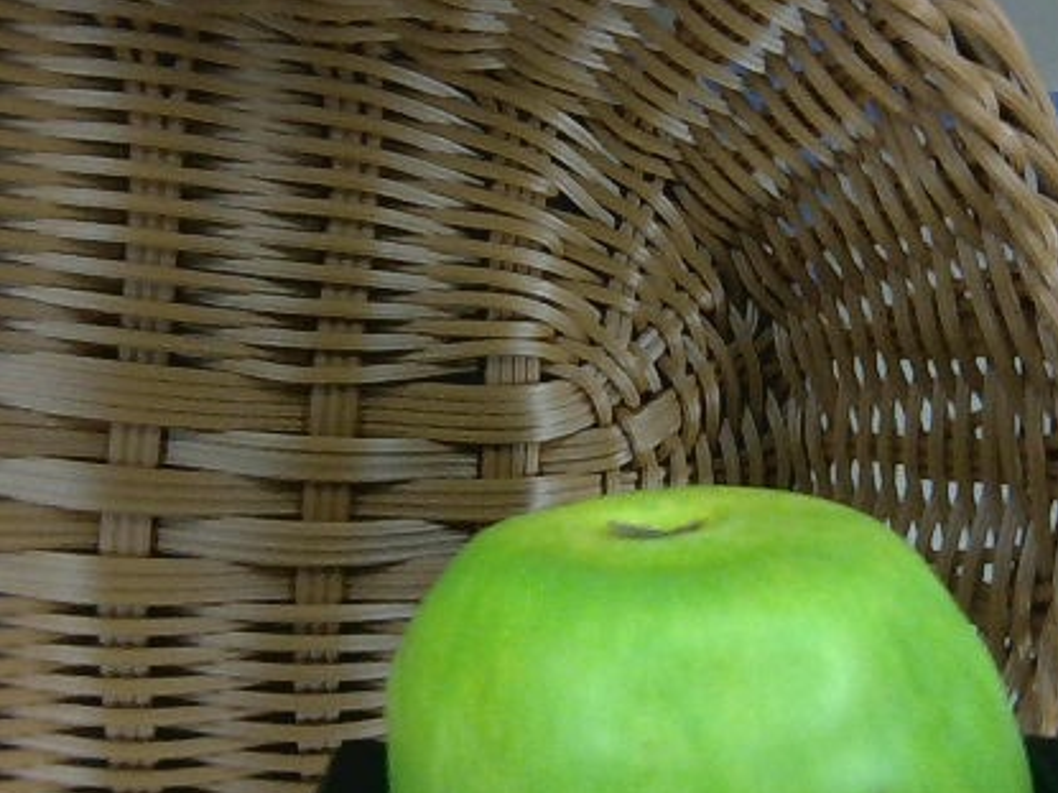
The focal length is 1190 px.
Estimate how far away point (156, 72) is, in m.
0.208
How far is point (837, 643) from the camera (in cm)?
13.6
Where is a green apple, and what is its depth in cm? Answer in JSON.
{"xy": [707, 743], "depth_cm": 12.8}
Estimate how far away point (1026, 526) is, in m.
0.201
